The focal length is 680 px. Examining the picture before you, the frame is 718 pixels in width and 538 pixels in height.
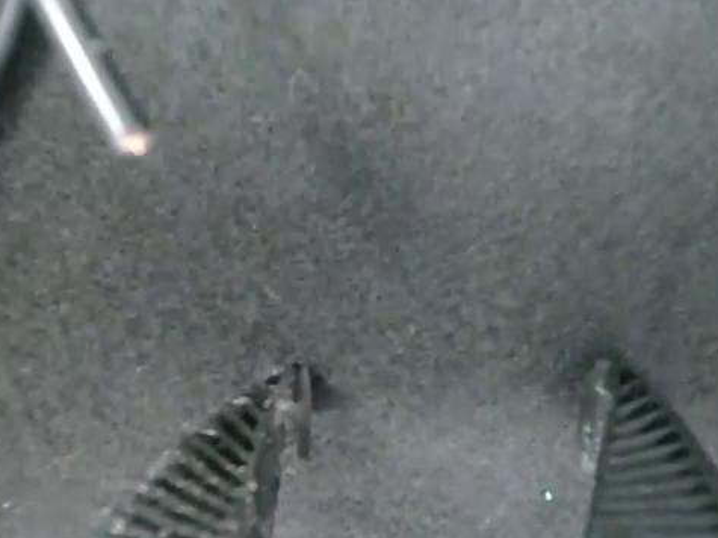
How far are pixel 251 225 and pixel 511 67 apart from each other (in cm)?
4.4

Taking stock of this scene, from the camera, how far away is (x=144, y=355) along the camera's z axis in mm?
114

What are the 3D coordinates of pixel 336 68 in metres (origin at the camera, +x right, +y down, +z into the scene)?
(-0.003, -0.028, 0.096)

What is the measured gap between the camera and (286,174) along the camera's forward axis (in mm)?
102

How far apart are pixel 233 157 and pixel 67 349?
44 millimetres

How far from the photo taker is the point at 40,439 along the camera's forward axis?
0.121 meters

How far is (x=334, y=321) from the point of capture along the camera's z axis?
0.361 feet

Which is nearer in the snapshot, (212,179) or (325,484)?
(212,179)

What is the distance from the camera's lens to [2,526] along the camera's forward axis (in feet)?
0.426

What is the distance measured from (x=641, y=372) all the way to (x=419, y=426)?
1.49 inches

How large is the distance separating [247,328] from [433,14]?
0.055 m

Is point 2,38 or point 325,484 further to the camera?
point 325,484

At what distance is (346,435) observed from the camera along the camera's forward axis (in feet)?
0.391

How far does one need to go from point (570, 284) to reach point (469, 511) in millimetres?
48

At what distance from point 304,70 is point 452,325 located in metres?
0.045

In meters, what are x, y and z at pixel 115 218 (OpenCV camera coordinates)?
(-0.037, -0.008, 0.105)

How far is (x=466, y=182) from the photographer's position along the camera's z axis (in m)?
0.101

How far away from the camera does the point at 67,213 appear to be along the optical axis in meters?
0.105

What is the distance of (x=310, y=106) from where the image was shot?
0.098 metres

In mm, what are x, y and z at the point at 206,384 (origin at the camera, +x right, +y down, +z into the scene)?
(-26, 20, 116)
